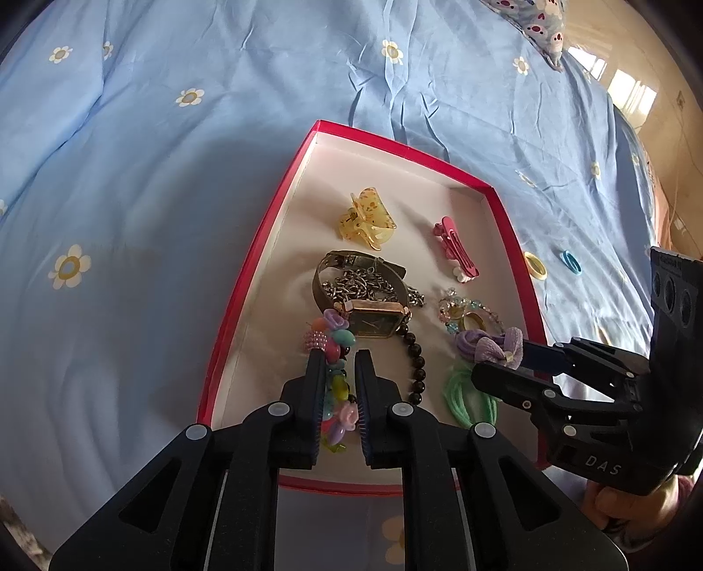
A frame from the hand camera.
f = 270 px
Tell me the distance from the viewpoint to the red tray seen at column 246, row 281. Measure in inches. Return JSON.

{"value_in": 5.2}

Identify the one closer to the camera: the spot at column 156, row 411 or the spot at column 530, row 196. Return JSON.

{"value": "spot at column 156, row 411"}

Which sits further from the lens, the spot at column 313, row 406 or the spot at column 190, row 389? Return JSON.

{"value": "spot at column 190, row 389"}

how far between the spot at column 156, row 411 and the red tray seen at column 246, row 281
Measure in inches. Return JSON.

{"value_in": 3.6}

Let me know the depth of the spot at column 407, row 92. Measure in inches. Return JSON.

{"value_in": 13.8}

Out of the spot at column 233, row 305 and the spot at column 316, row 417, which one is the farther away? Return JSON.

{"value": "spot at column 233, row 305"}

